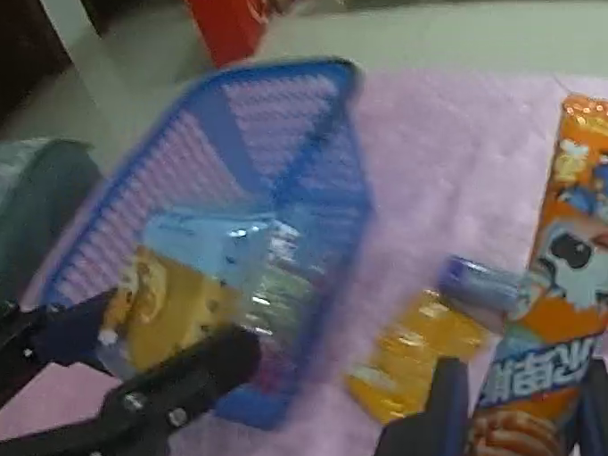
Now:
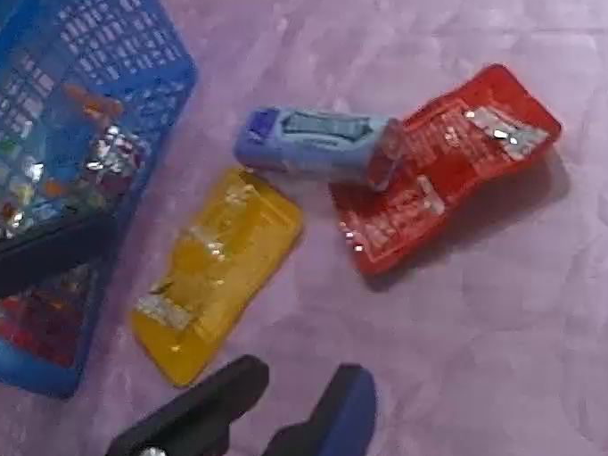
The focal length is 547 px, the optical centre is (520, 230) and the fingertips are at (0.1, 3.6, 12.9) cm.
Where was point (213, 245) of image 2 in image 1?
[418, 342]
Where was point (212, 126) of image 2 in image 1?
[396, 253]
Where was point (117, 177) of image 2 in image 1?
[323, 277]
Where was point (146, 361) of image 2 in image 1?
[363, 414]
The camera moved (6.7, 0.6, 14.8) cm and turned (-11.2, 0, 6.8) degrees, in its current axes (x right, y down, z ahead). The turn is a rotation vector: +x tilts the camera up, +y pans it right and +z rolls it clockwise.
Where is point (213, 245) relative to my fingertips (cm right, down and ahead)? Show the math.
Same point in image 1: (418, 342)
Lens distortion: too large to triangulate
Depth by eye ≈ 20.1 cm
Right of the camera ≈ -12.7 cm
Down from the camera ≈ 0.6 cm
Offset = (right, down, depth) - fingertips = (-12.7, 0.6, 20.1) - (0.1, 3.6, 12.9) = (-12.8, -3.0, 7.2) cm
Between the fingers? no
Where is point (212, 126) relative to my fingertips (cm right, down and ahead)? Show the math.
Same point in image 1: (396, 253)
Lens distortion: too large to triangulate
Depth by eye ≈ 25.2 cm
Right of the camera ≈ -16.3 cm
Down from the camera ≈ -5.5 cm
Offset = (right, down, depth) - fingertips = (-16.3, -5.5, 25.2) - (0.1, 3.6, 12.9) = (-16.4, -9.1, 12.3) cm
Between the fingers? no
